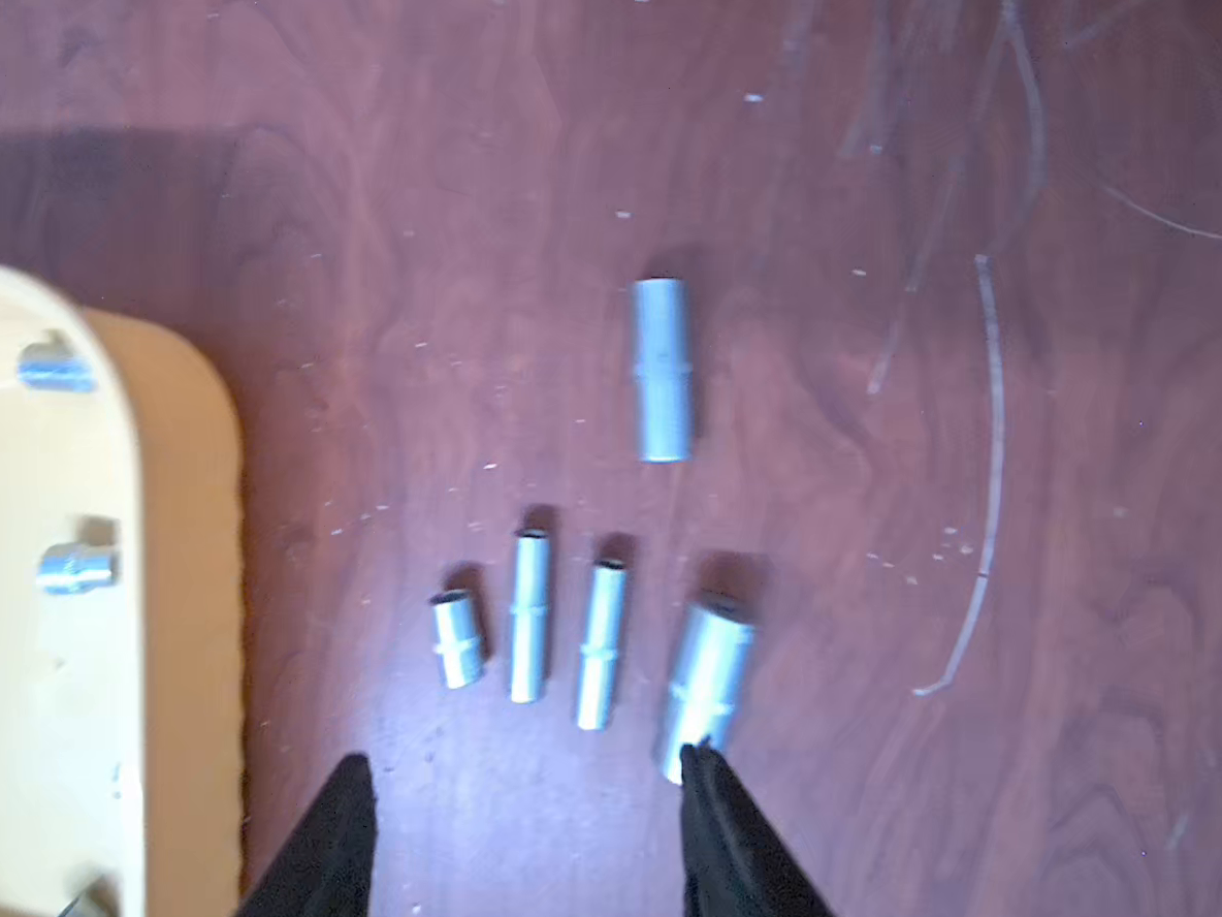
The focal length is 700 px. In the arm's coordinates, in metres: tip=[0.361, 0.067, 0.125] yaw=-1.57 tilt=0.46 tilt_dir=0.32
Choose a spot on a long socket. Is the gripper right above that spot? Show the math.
Long socket: pixel (531, 546)
Spot straight below the gripper: (603, 582)
Offset right in the image ≈ -0.021 m
Offset up in the image ≈ 0.009 m
Image right, in the arm's axes = (cos(yaw), sin(yaw)) = (cos(-1.57), sin(-1.57)) = (0.001, -1.000)
Image up, in the arm's axes = (-sin(yaw), cos(yaw)) = (1.000, 0.001)
Move = offset right * image right + offset up * image up = -0.021 * (0.001, -1.000) + 0.009 * (1.000, 0.001) = (0.009, 0.021) m
New position = tip + move = (0.361, 0.067) + (0.009, 0.021) = (0.370, 0.088) m
Length of the move = sqrt(0.009^2 + 0.021^2) = 0.023 m
Lined up (within 0.02 m)? 0.023 >= 0.02, so no
